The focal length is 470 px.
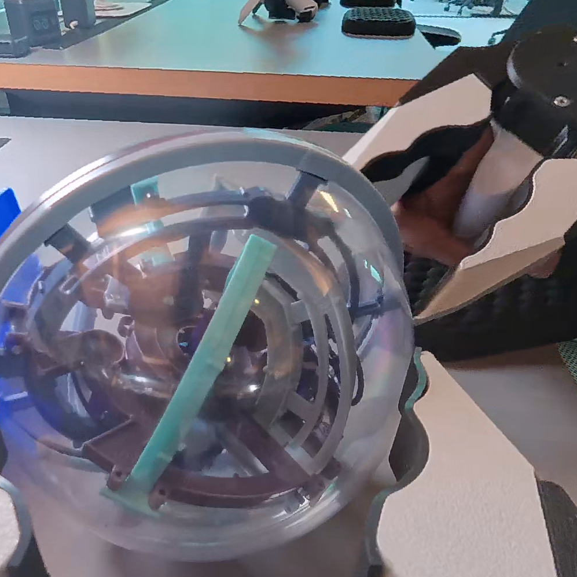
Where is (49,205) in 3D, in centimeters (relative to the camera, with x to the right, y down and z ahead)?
(-6.2, -2.1, 11.8)

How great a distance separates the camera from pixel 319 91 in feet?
2.281

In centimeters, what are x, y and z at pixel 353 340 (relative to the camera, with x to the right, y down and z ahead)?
(1.8, 1.7, 14.0)

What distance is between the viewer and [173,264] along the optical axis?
0.419ft

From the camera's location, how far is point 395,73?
0.720 metres

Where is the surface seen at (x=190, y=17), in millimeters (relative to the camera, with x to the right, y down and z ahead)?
(-219, -545, 1085)

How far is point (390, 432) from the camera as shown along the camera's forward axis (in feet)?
0.500

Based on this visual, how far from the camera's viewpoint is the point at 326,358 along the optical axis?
13.9cm

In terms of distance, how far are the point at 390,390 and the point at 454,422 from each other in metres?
0.048

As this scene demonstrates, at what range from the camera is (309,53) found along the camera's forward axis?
32.07 inches

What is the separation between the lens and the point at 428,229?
28.4 cm

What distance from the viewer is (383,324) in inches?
5.82

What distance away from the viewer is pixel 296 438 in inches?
5.37
